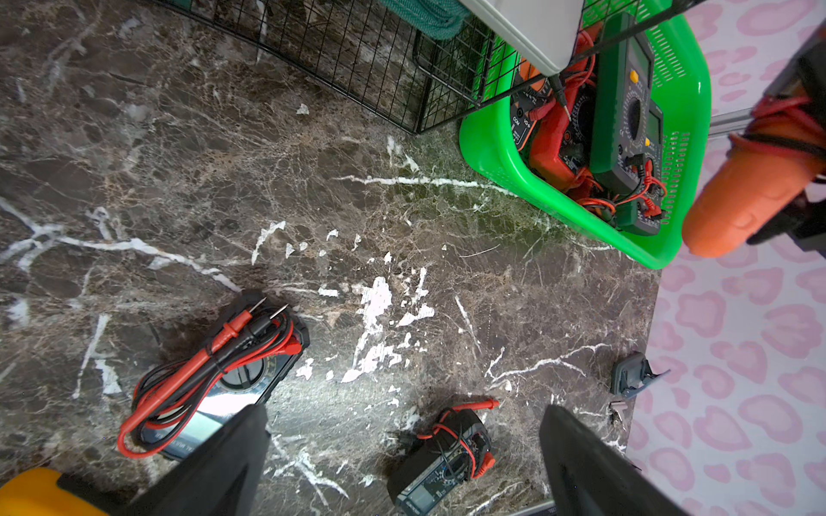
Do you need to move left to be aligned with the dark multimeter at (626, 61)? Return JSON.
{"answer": false}
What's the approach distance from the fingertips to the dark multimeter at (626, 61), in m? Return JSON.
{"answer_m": 0.290}
